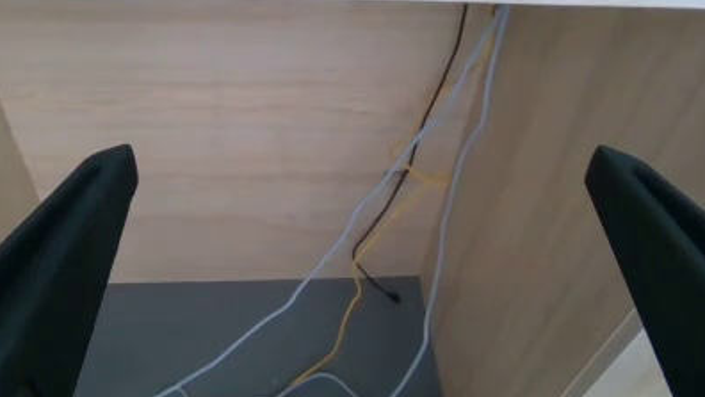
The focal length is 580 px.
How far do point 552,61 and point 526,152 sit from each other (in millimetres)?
122

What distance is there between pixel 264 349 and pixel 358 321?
0.626 ft

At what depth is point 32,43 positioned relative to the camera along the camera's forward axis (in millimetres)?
762

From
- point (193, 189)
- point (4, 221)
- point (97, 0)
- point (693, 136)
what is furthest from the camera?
point (193, 189)

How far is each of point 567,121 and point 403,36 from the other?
26.5 cm

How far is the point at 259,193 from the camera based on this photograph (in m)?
1.018

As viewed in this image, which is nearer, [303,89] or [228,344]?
[303,89]

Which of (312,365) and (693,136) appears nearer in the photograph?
(693,136)

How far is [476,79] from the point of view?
2.869 feet

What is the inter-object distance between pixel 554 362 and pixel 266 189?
536 mm

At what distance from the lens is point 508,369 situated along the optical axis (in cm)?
83.1

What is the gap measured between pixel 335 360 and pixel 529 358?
0.439 m

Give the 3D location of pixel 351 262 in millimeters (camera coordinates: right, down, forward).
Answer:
(-5, 130, 1189)

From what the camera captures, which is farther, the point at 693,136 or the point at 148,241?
the point at 148,241

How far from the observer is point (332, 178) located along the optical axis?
100.9cm

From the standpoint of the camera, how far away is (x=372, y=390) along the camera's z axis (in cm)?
109.0

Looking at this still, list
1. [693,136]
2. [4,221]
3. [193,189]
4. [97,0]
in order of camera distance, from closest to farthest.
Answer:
[693,136], [97,0], [4,221], [193,189]

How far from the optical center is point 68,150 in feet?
2.974

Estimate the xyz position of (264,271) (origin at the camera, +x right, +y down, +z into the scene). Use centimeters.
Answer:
(-18.1, 14.9, 118.9)

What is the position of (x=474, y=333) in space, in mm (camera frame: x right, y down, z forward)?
(190, 214, 944)

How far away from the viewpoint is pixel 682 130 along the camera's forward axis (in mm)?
499

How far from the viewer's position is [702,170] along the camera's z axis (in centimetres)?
48.2

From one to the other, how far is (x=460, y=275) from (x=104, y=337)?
0.672 metres
